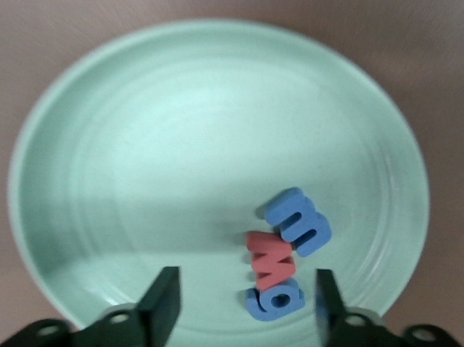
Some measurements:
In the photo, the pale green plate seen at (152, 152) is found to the left of the gripper.
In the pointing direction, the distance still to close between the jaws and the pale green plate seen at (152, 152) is 2.2 cm.
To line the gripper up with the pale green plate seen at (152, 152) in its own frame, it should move 4.9 cm to the left and 6.5 cm up.
